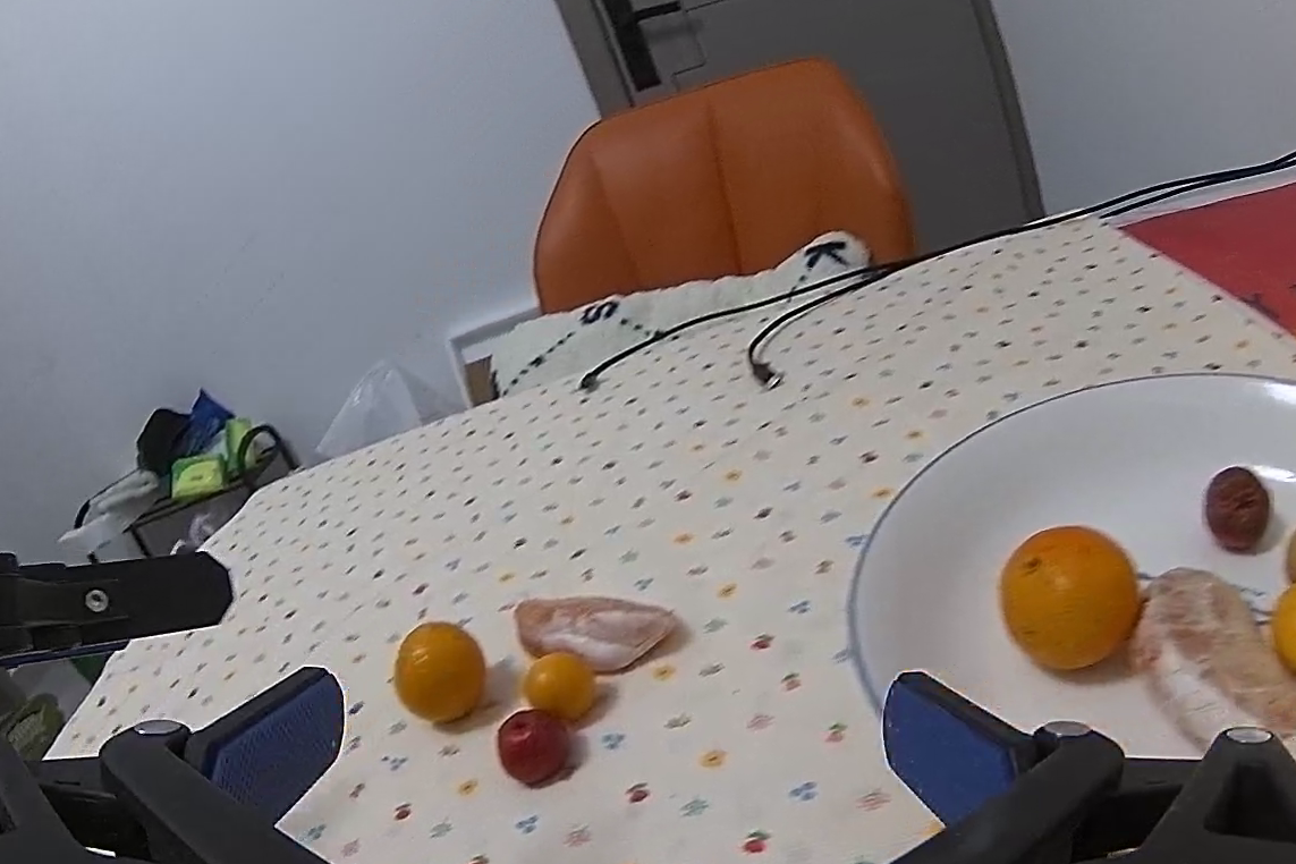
which is smaller irl, the small orange fruit at (1067, 582) or the small red fruit at (531, 740)
=> the small red fruit
In camera-relative terms, what left/right, up/down and forward/back movement carries the white bowl at (1124, 458) to the position of the small orange fruit at (1067, 582)?
=> 2.4 inches left, then 1.3 inches down, then 2.3 inches back
If the robot picked up the white bowl at (1124, 458) and carried it over to the small red fruit at (531, 740), would it move up or down in the image?
=> down
Given that the white bowl at (1124, 458) won't move, must the small red fruit at (531, 740) go left or right to reach it?
=> right
Direction in the image for moving the peeled pomelo segment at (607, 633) to the white bowl at (1124, 458)? Answer up or down.
=> up
Seen from the camera, does the peeled pomelo segment have to move closer or farther to get over to the small orange fruit at (1067, 582)?
=> closer
When the peeled pomelo segment is moved to the white bowl at (1124, 458), does it go right or left in the photo?
=> right
Toward the small red fruit at (531, 740) in the image: is the dark red fruit at (1237, 505) moved up or down?
=> down
